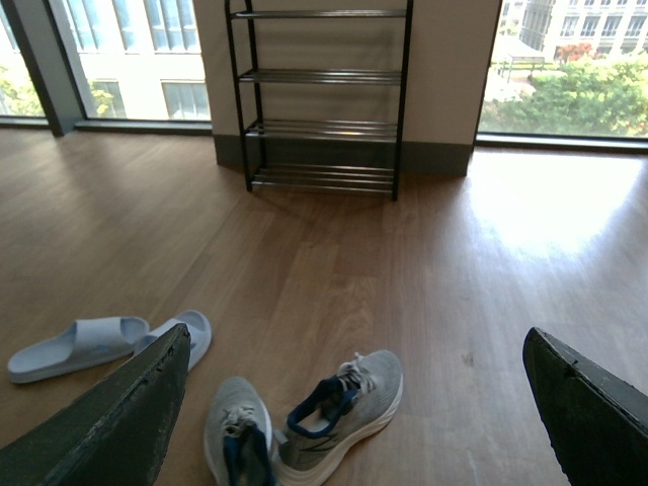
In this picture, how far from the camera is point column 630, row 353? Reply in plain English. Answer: Maybe 729mm.
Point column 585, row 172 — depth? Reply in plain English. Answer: Somewhere near 1427mm.
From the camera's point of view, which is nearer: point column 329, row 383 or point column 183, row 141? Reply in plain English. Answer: Point column 329, row 383 is nearer the lens.
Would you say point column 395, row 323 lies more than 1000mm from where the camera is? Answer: No
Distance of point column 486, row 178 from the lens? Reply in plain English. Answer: The depth is 1369mm.
